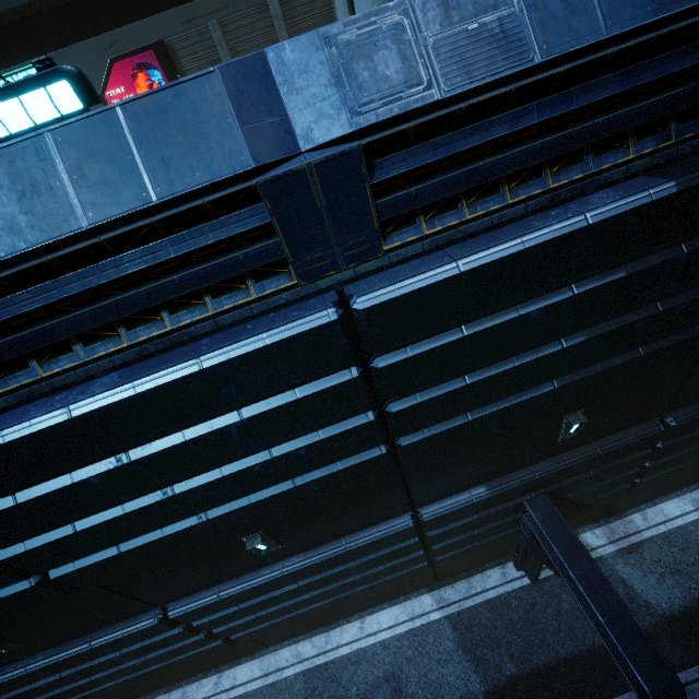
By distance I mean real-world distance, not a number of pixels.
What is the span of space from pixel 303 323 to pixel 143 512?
12.7 ft

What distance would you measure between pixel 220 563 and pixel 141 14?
15.7 metres

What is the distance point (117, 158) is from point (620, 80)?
15.9 feet

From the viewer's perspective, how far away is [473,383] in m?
5.09

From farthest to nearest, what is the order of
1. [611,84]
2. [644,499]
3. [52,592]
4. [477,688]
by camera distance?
[644,499] > [477,688] > [52,592] > [611,84]

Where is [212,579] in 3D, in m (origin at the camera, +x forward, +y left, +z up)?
(7.47, 2.93, -4.92)

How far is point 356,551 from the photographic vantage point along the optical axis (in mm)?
7852

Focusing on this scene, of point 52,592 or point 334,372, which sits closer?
point 334,372

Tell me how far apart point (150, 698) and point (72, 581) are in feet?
32.2

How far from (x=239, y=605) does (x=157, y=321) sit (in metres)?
7.84

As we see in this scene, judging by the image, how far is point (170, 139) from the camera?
3131 millimetres

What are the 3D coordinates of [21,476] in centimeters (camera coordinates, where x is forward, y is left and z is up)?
(410, 385, -149)

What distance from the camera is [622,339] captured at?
528cm

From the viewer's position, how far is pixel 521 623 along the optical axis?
10508 millimetres

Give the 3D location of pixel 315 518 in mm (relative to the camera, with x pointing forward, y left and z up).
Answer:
(6887, 678, -3325)

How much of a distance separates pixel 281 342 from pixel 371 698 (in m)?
12.2

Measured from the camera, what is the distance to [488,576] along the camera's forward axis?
11.5m

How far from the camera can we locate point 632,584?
412 inches

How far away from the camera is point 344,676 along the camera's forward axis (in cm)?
1069

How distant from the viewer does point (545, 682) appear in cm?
954

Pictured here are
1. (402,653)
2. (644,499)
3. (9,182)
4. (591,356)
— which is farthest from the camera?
(644,499)

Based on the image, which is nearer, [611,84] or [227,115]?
[227,115]

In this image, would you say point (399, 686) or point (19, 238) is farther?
point (399, 686)
